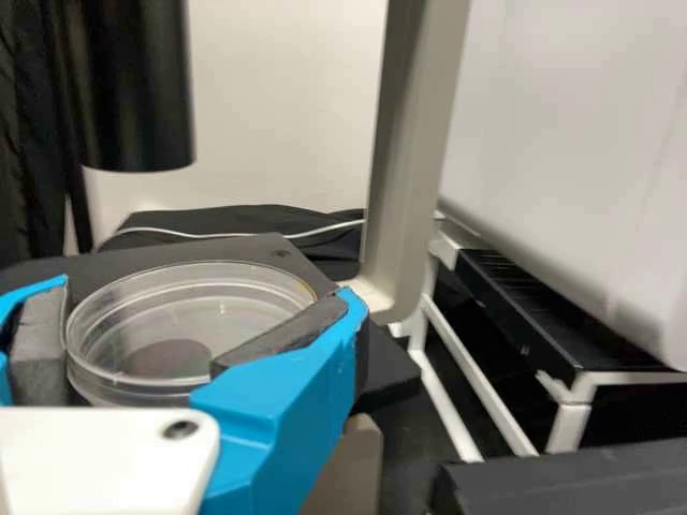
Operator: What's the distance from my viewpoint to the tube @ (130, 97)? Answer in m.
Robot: 0.167
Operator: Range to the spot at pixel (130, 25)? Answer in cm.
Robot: 15.8
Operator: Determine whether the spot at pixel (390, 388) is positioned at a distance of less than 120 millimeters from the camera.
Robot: Nope.
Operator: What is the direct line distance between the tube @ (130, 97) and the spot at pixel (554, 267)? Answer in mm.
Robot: 242
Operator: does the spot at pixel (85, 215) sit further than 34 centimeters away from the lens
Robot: Yep.
